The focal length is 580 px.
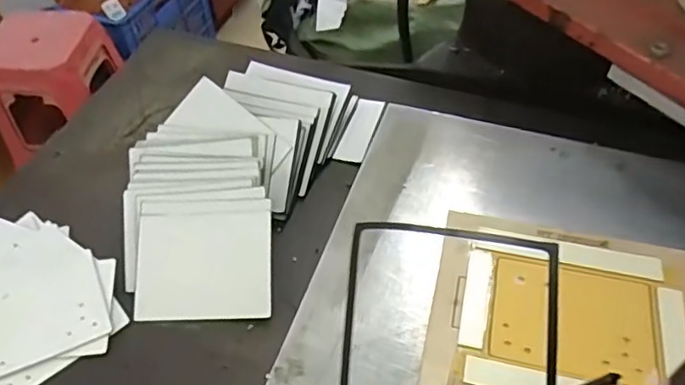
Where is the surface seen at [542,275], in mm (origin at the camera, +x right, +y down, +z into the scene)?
(136, 56, 393)

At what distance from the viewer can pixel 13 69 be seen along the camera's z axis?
160.6 cm

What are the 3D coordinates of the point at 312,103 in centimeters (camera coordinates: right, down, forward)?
(-2.7, -8.1, 52.5)

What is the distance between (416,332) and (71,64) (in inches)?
58.46

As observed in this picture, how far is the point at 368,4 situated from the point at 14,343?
2.838 ft

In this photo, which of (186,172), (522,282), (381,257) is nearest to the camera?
(522,282)

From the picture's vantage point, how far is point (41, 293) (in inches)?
17.88

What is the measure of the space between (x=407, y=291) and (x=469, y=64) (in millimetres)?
383

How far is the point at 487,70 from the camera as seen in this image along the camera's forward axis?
27.14 inches

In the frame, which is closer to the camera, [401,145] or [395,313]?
[395,313]

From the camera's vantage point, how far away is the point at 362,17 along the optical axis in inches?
43.49

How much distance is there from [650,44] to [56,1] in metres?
2.049

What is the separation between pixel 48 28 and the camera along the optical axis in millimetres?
1676

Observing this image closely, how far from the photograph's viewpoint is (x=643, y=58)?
441 millimetres

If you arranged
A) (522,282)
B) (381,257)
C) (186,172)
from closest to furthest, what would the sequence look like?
1. (522,282)
2. (381,257)
3. (186,172)

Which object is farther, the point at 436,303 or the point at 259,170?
the point at 259,170

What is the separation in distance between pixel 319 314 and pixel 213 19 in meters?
2.014

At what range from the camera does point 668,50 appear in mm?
436

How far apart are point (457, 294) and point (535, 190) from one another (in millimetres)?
143

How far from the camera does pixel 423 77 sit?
74.1cm

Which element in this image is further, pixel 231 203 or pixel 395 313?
pixel 231 203

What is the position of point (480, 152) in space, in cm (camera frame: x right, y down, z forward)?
(12.0, -3.5, 50.4)

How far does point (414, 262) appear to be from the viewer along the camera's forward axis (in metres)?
0.441
